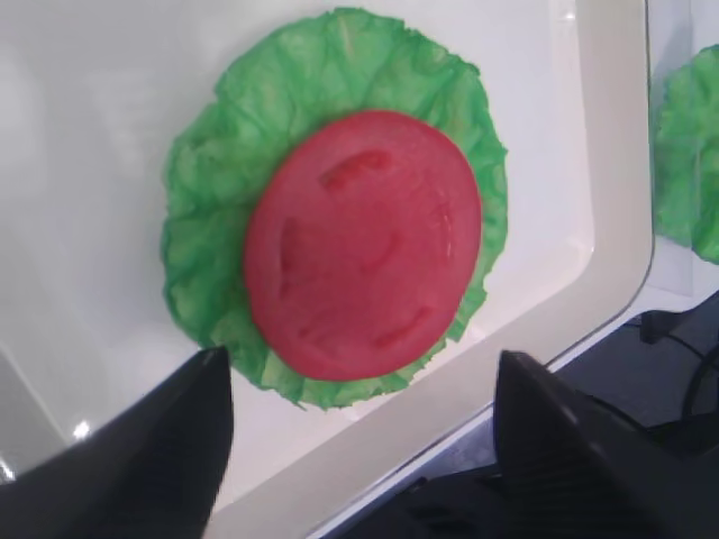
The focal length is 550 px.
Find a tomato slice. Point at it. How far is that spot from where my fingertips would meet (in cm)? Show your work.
Where the fingertips would meet: at (365, 372), depth ~ 12.1 cm
Tomato slice: at (363, 238), depth ~ 15.8 cm
Ahead = object depth - fingertip depth = 15.8 - 12.1 = 3.7 cm
Right of the fingertips ~ 0.0 cm
Down from the fingertips ~ -3.0 cm
Straight-line distance = sqrt(ahead**2 + right**2 + down**2) = sqrt(3.7**2 + 0.0**2 + (-3.0)**2) = 4.8 cm
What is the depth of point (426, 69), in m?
0.168
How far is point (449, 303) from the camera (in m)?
0.178
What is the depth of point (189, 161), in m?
0.142
